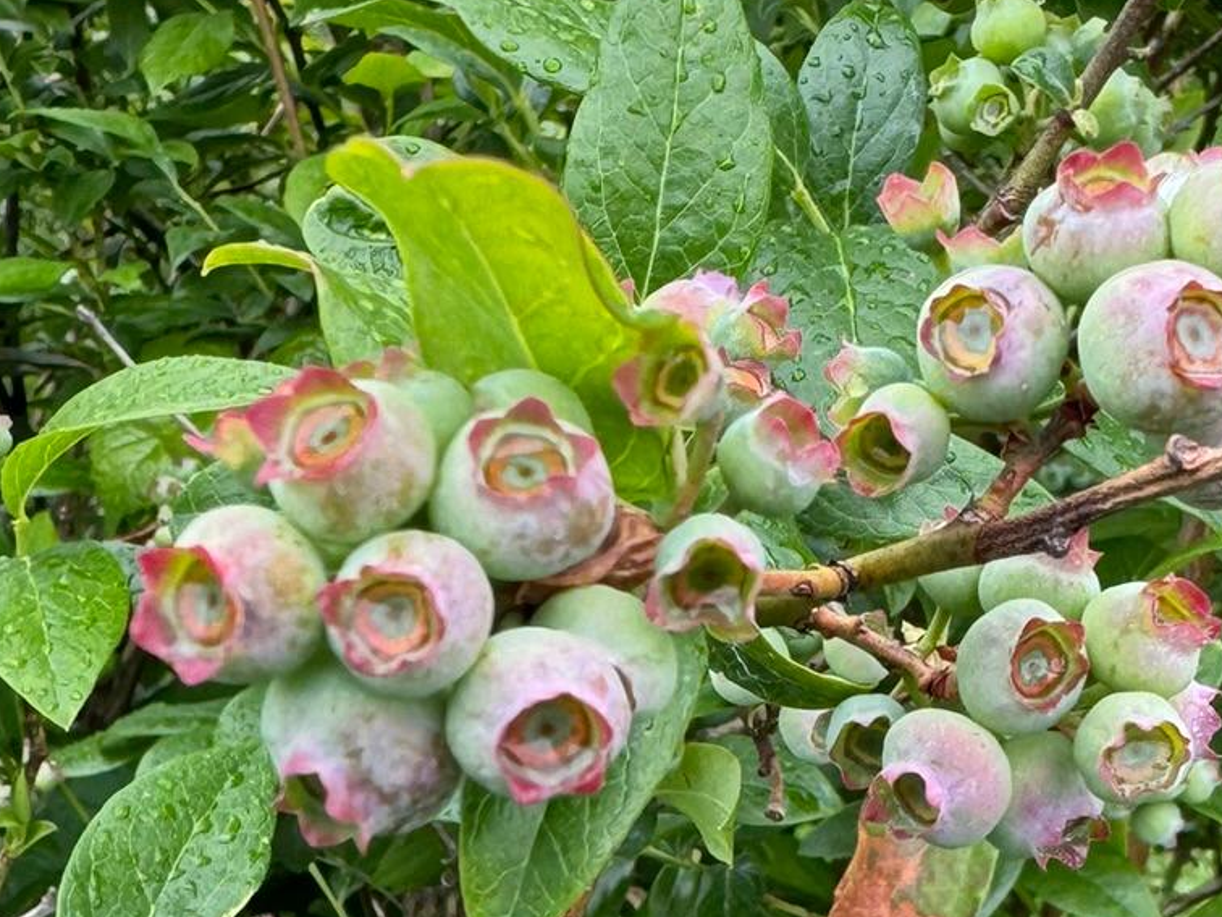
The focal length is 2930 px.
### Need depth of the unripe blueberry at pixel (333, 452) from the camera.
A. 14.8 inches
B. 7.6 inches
B

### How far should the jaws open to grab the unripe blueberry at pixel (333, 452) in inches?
0.6 inches

